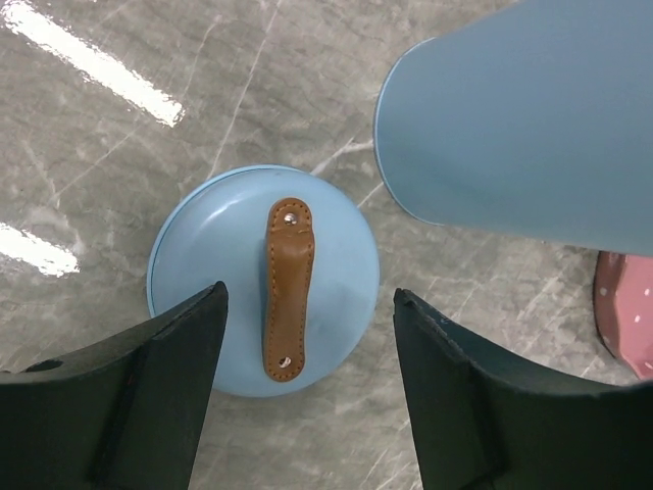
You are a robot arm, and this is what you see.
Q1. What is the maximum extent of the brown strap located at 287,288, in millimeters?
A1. Approximately 83mm.

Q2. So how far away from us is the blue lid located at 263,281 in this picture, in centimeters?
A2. Approximately 16.4cm.

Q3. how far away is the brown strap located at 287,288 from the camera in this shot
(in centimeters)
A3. Approximately 16.1cm.

